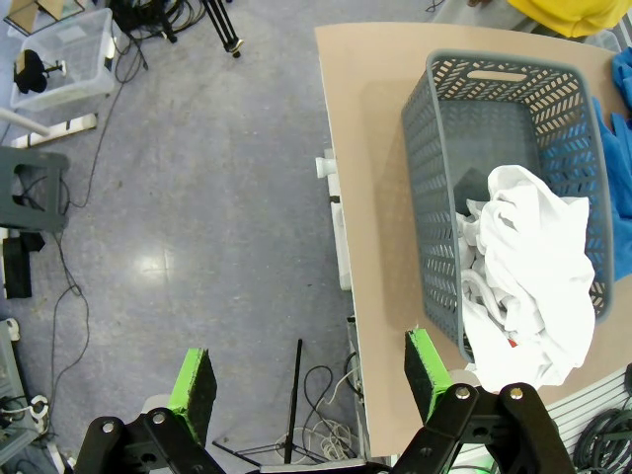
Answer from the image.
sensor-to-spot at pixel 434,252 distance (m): 0.37
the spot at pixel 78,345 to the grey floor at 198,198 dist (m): 0.86
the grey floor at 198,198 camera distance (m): 1.29
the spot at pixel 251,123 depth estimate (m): 1.29
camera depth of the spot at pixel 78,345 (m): 1.28
